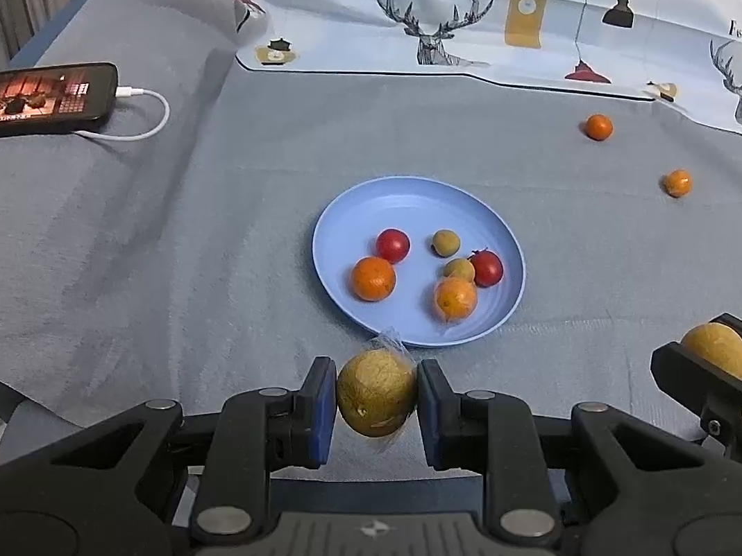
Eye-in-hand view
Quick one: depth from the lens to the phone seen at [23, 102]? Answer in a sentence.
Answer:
From the look of it, the phone seen at [23, 102] is 0.315 m from the camera.
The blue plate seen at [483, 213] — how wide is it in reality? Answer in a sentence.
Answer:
Measured across, the blue plate seen at [483, 213] comes to 0.198 m.
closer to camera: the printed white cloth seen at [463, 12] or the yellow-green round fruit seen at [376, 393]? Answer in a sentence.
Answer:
Between the printed white cloth seen at [463, 12] and the yellow-green round fruit seen at [376, 393], the lens is nearest to the yellow-green round fruit.
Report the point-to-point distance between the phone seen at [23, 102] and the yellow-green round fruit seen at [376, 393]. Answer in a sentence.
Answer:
The Euclidean distance from the phone seen at [23, 102] to the yellow-green round fruit seen at [376, 393] measures 0.363 m.
